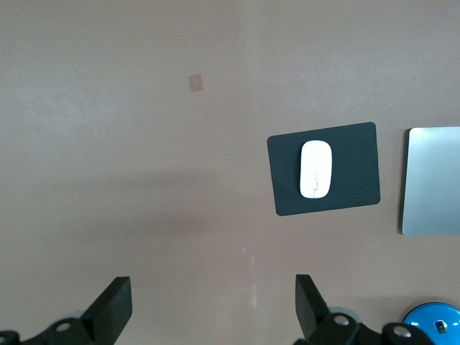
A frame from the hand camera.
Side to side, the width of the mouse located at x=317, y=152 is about 5.7 centimetres.
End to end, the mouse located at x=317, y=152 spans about 11.0 centimetres.
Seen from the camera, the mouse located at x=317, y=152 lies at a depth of 52.0 centimetres.
